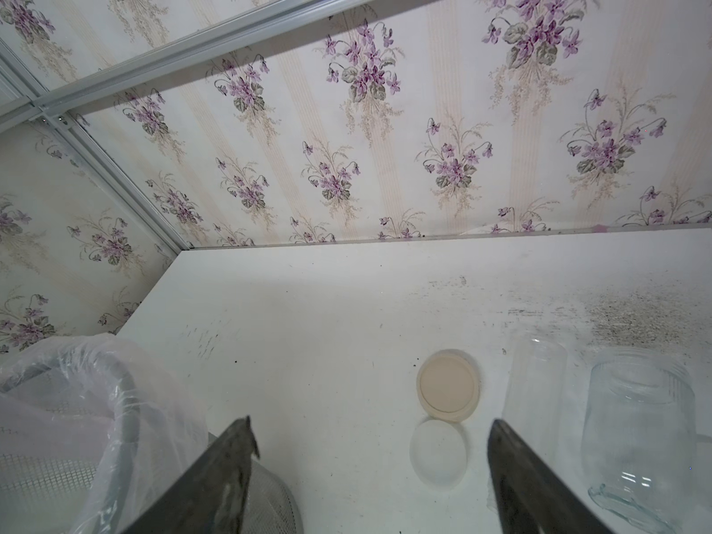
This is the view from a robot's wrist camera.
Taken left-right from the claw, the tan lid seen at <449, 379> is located 10.7cm right.
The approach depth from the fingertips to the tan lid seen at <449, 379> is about 23.5cm.
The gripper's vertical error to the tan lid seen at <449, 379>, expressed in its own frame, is 22.0cm down.
